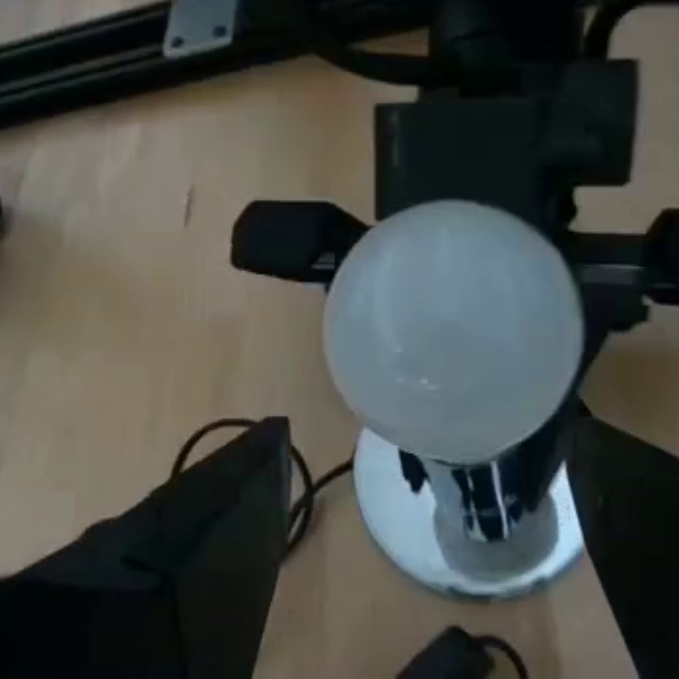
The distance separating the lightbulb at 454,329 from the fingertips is 1.1 inches.
